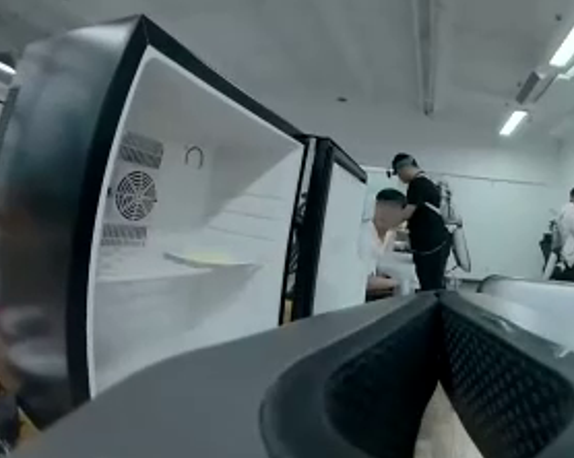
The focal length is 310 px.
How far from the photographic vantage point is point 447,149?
449.7cm

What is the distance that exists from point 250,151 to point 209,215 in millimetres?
158

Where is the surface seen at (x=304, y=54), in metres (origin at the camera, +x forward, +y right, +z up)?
(4.006, 0.097, 2.377)

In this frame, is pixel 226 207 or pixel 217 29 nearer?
pixel 226 207

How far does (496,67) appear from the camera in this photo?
9.508 feet

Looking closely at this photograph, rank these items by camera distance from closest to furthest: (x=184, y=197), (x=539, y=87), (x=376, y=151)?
(x=184, y=197) < (x=539, y=87) < (x=376, y=151)

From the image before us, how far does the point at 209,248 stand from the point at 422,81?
4.128 metres

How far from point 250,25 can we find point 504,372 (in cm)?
441.6

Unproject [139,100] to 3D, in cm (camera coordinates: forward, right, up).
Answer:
(43.2, -21.5, 16.3)

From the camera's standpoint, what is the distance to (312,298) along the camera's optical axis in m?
0.627

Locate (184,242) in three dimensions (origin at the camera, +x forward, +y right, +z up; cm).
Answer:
(67.5, -20.3, -3.0)

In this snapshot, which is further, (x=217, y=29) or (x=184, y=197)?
(x=217, y=29)

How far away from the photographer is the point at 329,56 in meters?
3.895

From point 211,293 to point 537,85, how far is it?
362.1cm

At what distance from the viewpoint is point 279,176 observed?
62.3 cm

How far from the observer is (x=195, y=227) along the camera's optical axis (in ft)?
2.273

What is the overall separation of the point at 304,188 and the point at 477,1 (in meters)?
2.940

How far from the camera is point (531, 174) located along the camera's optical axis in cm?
397.6

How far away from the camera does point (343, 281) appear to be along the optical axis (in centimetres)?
79.0

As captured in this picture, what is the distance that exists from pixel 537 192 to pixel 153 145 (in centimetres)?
541.5

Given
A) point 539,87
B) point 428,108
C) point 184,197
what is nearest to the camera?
point 184,197

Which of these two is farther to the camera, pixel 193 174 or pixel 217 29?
pixel 217 29

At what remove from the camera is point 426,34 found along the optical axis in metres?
2.753
